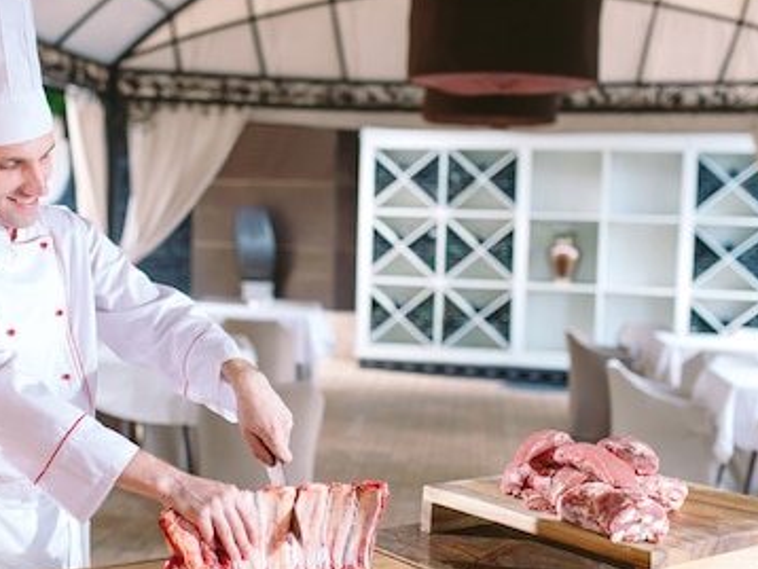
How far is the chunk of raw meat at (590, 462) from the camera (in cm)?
230.3
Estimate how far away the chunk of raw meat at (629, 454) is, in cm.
242.2
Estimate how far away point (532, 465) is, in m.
2.402
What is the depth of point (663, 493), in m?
2.262
